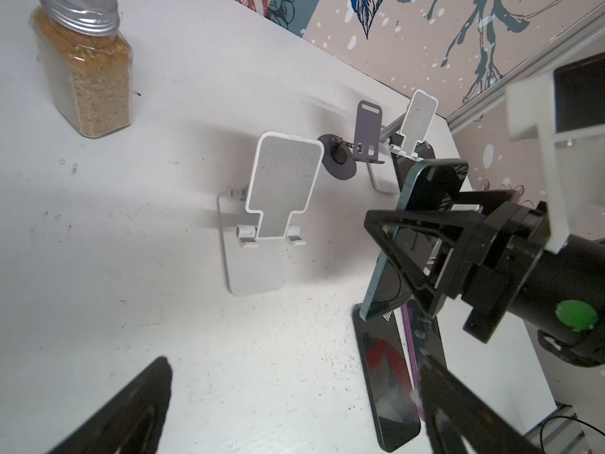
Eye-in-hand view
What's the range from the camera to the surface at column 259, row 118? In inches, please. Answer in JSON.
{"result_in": 15}
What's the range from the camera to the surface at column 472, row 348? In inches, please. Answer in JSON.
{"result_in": 18}
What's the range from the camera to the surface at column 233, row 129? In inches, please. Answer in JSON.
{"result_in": 13}
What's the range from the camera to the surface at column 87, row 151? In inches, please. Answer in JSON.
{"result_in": 9}
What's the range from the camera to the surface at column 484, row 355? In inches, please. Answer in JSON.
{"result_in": 19}
